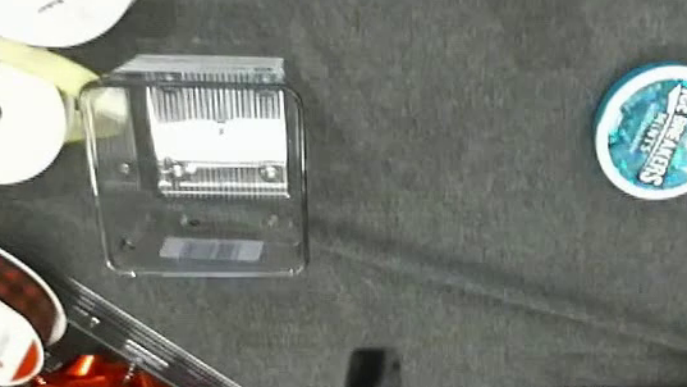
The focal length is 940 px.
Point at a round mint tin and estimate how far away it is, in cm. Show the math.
Location: (663, 133)
Endpoints: (665, 64), (665, 199)
Apparent size = 199 - 64 = 135 px
True size ≈ 7.6 cm
Distance = focal length * true size / apparent size = 940 * 7.6 / 135 = 52.9 cm
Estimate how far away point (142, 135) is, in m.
0.466
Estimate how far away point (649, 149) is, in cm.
52.1
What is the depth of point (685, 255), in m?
0.578
